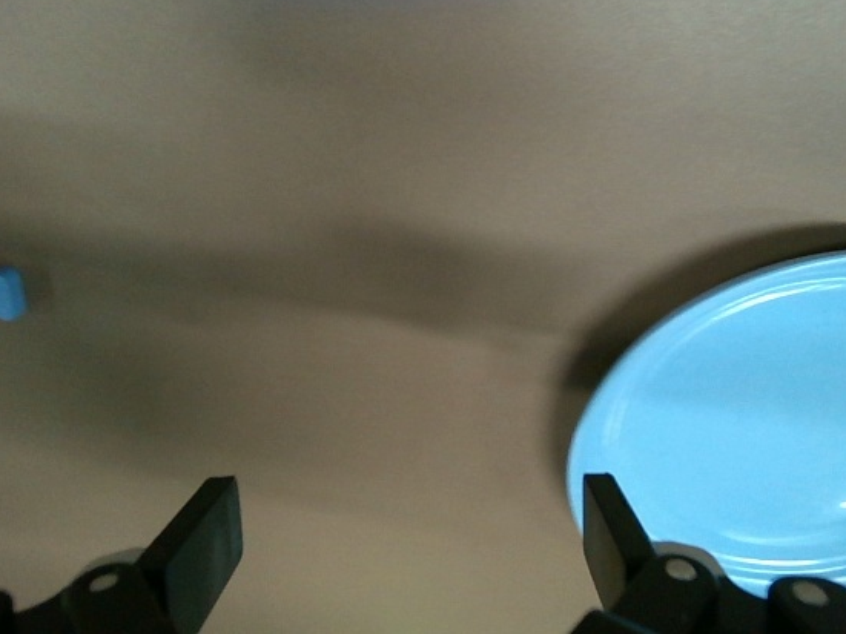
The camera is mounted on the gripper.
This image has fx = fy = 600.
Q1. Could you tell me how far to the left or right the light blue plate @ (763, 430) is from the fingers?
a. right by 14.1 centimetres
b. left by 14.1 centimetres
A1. a

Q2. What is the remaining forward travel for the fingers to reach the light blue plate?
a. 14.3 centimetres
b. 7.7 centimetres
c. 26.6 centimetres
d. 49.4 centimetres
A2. b

